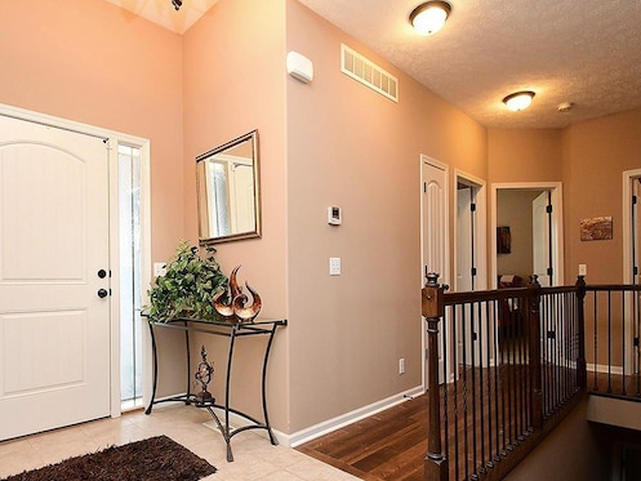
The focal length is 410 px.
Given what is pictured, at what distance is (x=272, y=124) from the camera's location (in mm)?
2853

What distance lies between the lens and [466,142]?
197 inches

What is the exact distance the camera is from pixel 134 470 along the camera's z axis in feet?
7.22

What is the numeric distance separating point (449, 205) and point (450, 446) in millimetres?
2589

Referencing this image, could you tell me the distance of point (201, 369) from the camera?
3281 millimetres

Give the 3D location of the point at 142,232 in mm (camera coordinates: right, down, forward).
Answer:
(-1503, -63, 3376)

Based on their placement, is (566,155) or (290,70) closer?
(290,70)

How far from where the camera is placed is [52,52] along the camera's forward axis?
2.90 meters

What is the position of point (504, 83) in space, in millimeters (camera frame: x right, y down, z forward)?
(1773, -1519, 4243)

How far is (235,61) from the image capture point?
10.4 feet

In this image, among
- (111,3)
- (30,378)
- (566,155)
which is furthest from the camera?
(566,155)

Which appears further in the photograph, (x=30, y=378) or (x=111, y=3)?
(x=111, y=3)

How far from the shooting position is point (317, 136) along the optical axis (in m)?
3.00

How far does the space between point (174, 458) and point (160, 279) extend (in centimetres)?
124

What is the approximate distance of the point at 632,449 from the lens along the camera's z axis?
4.47 meters

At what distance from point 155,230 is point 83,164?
2.42ft

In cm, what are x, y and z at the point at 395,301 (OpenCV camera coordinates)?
(64, 54, 367)

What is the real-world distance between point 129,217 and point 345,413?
7.63 ft

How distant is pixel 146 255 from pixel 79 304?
64cm

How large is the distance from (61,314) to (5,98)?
4.98 feet

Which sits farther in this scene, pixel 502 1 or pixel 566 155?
pixel 566 155

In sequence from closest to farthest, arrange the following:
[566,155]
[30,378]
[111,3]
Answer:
1. [30,378]
2. [111,3]
3. [566,155]

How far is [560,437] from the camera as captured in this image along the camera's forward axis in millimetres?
3368
